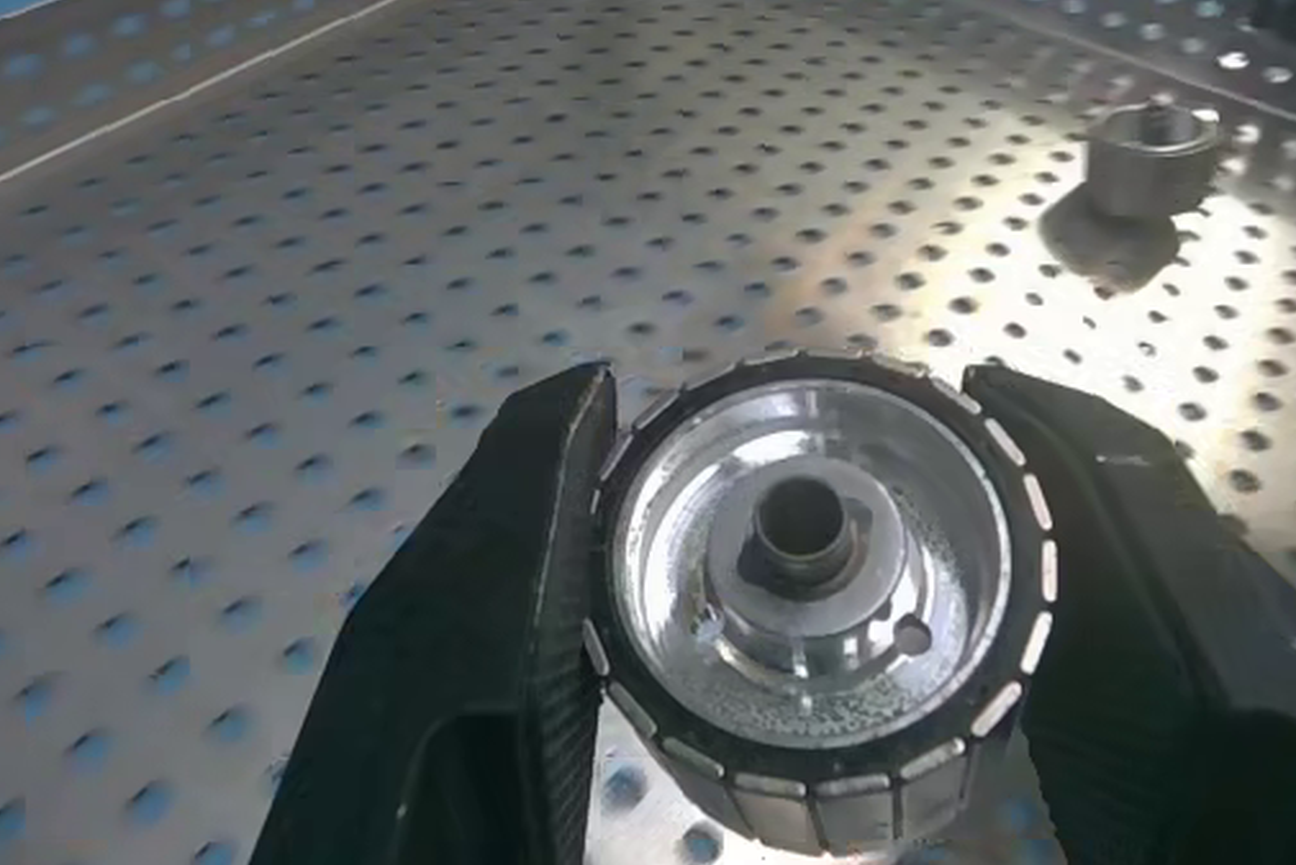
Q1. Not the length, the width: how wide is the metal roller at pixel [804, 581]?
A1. Approximately 3.4 cm.

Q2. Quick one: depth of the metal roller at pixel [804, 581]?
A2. Approximately 7.5 cm.

